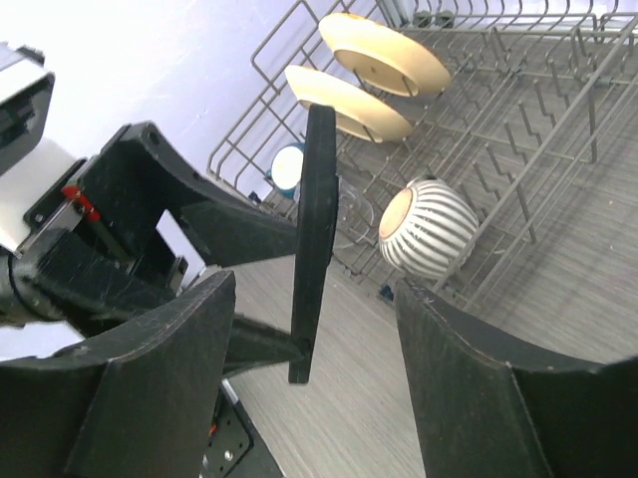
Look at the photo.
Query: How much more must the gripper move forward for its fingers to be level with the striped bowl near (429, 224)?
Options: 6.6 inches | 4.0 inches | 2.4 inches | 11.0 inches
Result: 6.6 inches
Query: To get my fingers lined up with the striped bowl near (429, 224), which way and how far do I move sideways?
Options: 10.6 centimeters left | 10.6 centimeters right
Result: 10.6 centimeters right
